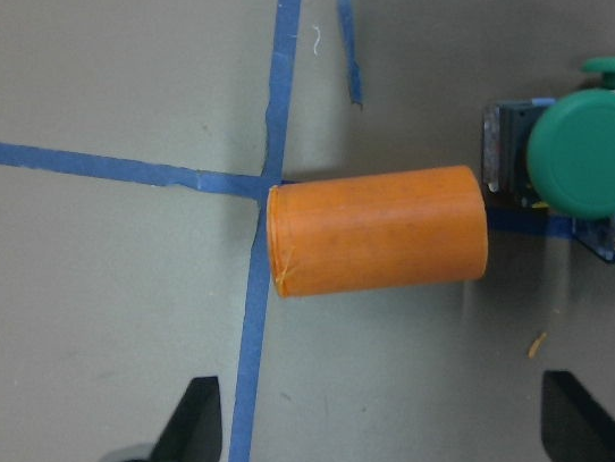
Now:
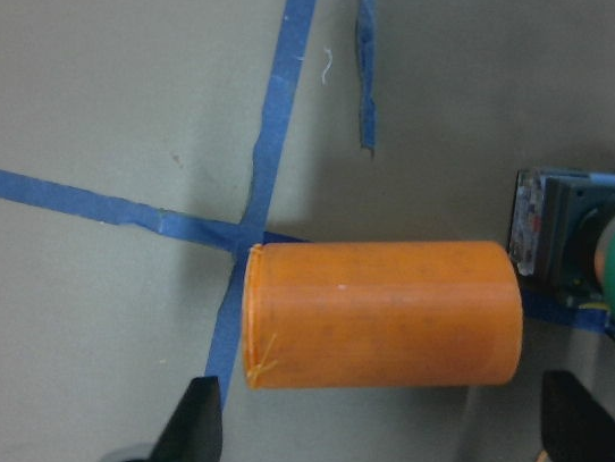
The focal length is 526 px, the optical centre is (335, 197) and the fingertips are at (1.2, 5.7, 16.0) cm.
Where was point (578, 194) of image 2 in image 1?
[520, 115]
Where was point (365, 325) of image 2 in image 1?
[362, 234]
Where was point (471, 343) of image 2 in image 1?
[447, 241]
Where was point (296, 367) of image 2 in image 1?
[312, 271]
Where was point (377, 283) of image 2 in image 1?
[368, 201]
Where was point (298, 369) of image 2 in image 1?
[314, 273]
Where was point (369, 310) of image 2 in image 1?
[364, 222]
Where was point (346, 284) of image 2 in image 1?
[344, 205]
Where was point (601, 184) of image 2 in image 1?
[541, 105]
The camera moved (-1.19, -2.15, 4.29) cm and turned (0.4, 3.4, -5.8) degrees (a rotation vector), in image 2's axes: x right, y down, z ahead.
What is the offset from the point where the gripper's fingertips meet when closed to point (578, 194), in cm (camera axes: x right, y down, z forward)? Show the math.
Match in image 1: (520, 115)
Lens distortion: small
With the camera's turn undone = (520, 115) rotated by (-0.4, -3.4, 5.8) degrees = (492, 137)
Shift in x = 492 - 578 = -86 px
Pixels from centre = 492 - 335 = 157 px
Depth = (focal length * move right - pixels from centre * move ahead) / shift = (526 * (-1.19) - 157 * 4.29) / (-86) = (-625.94 - 673.53) / (-86) = -1299.47 / (-86) = 15.1 cm
Right of the camera = (x - centre x) * depth / focal length = (578 - 335) * 15.1 / 526 = 7.0 cm
Down from the camera = (y - centre y) * depth / focal length = (194 - 197) * 15.1 / 526 = -0.1 cm
Offset = (right, down, depth) - fingertips = (7.0, -0.1, 15.1) - (1.2, 5.7, 16.0) = (5.8, -5.8, -0.9) cm
Would the fingertips close on that exact spot? no
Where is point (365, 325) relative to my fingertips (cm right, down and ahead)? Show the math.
Match in image 1: (362, 234)
Lens distortion: small
With the camera's turn undone = (362, 234) rotated by (-0.4, -3.4, 5.8) degrees = (327, 239)
Shift in y = 239 - 325 = -86 px
Pixels from centre = 239 - 197 = 42 px
Depth = (focal length * move down - pixels from centre * move ahead) / shift = (526 * (-2.15) - 42 * 4.29) / (-86) = (-1130.9 - 180.18) / (-86) = -1311.08 / (-86) = 15.2 cm
Right of the camera = (x - centre x) * depth / focal length = (365 - 335) * 15.2 / 526 = 0.9 cm
Down from the camera = (y - centre y) * depth / focal length = (325 - 197) * 15.2 / 526 = 3.7 cm
Offset = (right, down, depth) - fingertips = (0.9, 3.7, 15.2) - (1.2, 5.7, 16.0) = (-0.3, -2.0, -0.8) cm
Would the fingertips close on that exact spot? no
